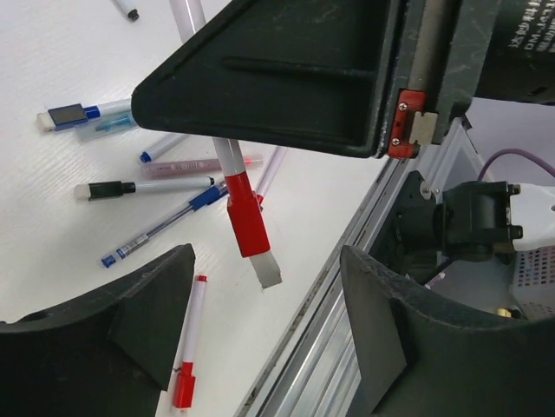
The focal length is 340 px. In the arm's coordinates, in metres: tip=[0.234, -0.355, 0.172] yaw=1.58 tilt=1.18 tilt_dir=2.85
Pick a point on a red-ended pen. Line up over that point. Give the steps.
Red-ended pen: at (184, 393)
Where the gripper would land: (158, 265)
Error right in the image: about 0.023 m
Error up in the image: about -0.100 m
Image right, in the arm's axes = (cos(yaw), sin(yaw)) = (cos(1.58), sin(1.58)) = (-0.009, 1.000)
Image up, in the arm's axes = (-sin(yaw), cos(yaw)) = (-1.000, -0.009)
Move = error right * image right + error up * image up = 0.023 * (-0.009, 1.000) + (-0.100) * (-1.000, -0.009) = (0.100, 0.024) m
Goal = tip + move = (0.234, -0.355) + (0.100, 0.024) = (0.334, -0.331) m
Length of the move = sqrt(0.100^2 + 0.024^2) = 0.103 m
Lined up before the move (within 0.02 m)? 0.103 >= 0.02, so no
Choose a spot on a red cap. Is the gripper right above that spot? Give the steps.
Red cap: at (244, 208)
Where the gripper would land: (158, 265)
Error right in the image: about -0.020 m, ignoring height (the point only appears right of the landing spot because of the viewpoint)
Error up in the image: about 0.013 m
Image right, in the arm's axes = (cos(yaw), sin(yaw)) = (cos(1.58), sin(1.58)) = (-0.009, 1.000)
Image up, in the arm's axes = (-sin(yaw), cos(yaw)) = (-1.000, -0.009)
Move = error right * image right + error up * image up = -0.020 * (-0.009, 1.000) + 0.013 * (-1.000, -0.009) = (-0.013, -0.020) m
Goal = tip + move = (0.234, -0.355) + (-0.013, -0.020) = (0.221, -0.375) m
Length of the move = sqrt((-0.013)^2 + (-0.020)^2) = 0.024 m
Lined up (within 0.02 m)? 0.024 >= 0.02, so no
